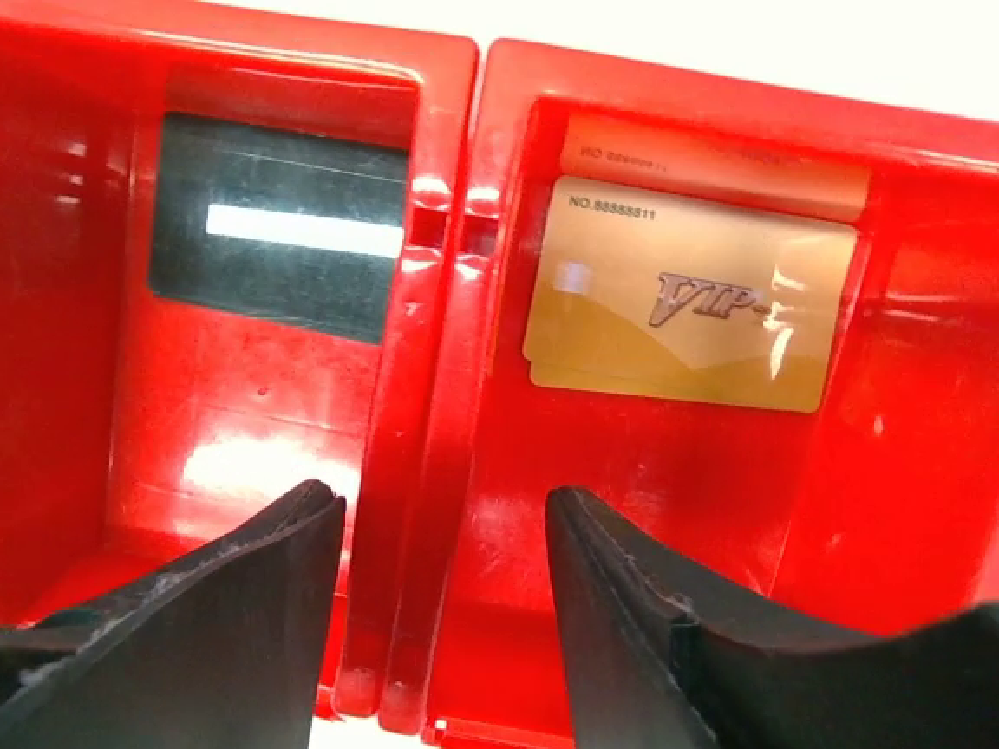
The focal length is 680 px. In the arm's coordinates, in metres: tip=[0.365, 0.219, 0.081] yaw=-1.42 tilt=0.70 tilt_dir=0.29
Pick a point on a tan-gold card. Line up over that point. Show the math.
Tan-gold card: pixel (692, 293)
Spot straight below the gripper: (442, 496)
Gap right in the picture ≈ 0.064 m
Gap up in the picture ≈ 0.044 m
Picture right, in the arm's axes = (cos(yaw), sin(yaw)) = (cos(-1.42), sin(-1.42)) = (0.150, -0.989)
Picture up, in the arm's axes = (-sin(yaw), cos(yaw)) = (0.989, 0.150)
Move = gap right · picture right + gap up · picture up = 0.064 · (0.150, -0.989) + 0.044 · (0.989, 0.150) = (0.053, -0.057) m
New position = tip + move = (0.365, 0.219) + (0.053, -0.057) = (0.418, 0.162) m
Length of the move = √(0.053² + (-0.057)²) = 0.078 m
Lined up before moving (within 0.02 m)? 0.078 ≥ 0.02, so no
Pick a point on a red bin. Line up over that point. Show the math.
Red bin: pixel (441, 259)
Spot straight below the gripper: (442, 496)
Gap right in the picture ≈ 0.001 m
Gap up in the picture ≈ 0.049 m
Picture right, in the arm's axes = (cos(yaw), sin(yaw)) = (cos(-1.42), sin(-1.42)) = (0.150, -0.989)
Picture up, in the arm's axes = (-sin(yaw), cos(yaw)) = (0.989, 0.150)
Move = gap right · picture right + gap up · picture up = 0.001 · (0.150, -0.989) + 0.049 · (0.989, 0.150) = (0.049, 0.006) m
New position = tip + move = (0.365, 0.219) + (0.049, 0.006) = (0.414, 0.225) m
Length of the move = √(0.049² + 0.006²) = 0.049 m
Lined up before moving (within 0.02 m)? 0.049 ≥ 0.02, so no
